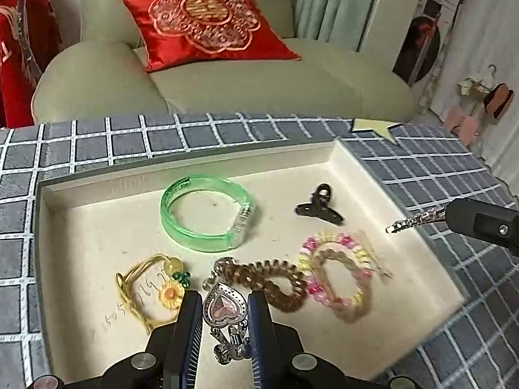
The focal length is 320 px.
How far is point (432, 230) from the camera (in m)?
0.30
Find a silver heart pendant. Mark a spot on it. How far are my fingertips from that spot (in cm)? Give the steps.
Where the fingertips would meet: pixel (225, 301), depth ≈ 13.1 cm
Silver heart pendant: pixel (223, 309), depth ≈ 13.1 cm
Ahead = object depth - fingertip depth = 13.1 - 13.1 = 0.0 cm
Right of the fingertips ≈ -0.1 cm
Down from the fingertips ≈ 0.3 cm
Distance = sqrt(ahead^2 + right^2 + down^2) = sqrt(0.0^2 + (-0.1)^2 + 0.3^2) = 0.3 cm
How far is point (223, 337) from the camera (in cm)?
12.3
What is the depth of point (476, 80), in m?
1.49
